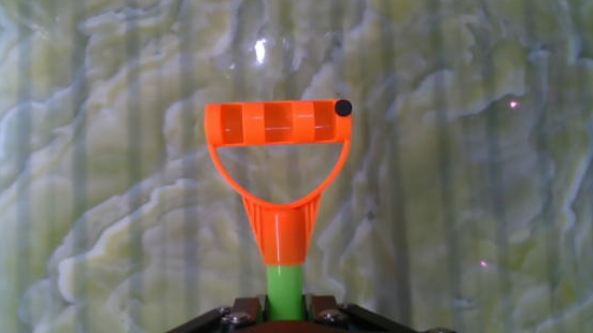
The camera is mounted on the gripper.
So how far is the surface at (528,212) from the green shaft located at (286,285)? Measure in inches. Digits only.
Answer:
11.7
So how far is the surface at (180,308) from the surface at (136,173)? Measure in inches. Digits only.
Answer:
4.2
So how far is the surface at (328,61) from the surface at (312,115)? Measure in inches. Digits only.
Answer:
9.3
